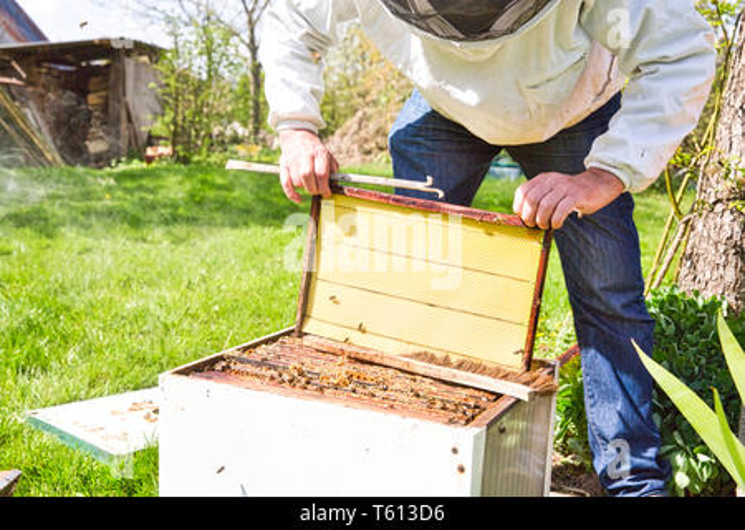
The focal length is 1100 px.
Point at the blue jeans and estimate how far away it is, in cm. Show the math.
Location: (585, 280)
Opposite edges: (416, 91), (664, 492)
Size in pixels = √((664 − 416)² + (492 − 91)²) = 471 px
Actual size ≈ 85.9 cm
Depth = focal length × actual size / size in pixels = 1100 × 85.9 / 471 = 200.6 cm
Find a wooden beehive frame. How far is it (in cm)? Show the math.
Location: (424, 209)
Opposite edges: (308, 232), (543, 269)
Size in pixels = √((543 − 308)² + (269 − 232)²) = 238 px
Actual size ≈ 36.3 cm
Depth = focal length × actual size / size in pixels = 1100 × 36.3 / 238 = 167.8 cm
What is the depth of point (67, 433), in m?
2.071
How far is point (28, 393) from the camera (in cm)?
231.6
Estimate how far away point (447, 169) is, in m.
2.069
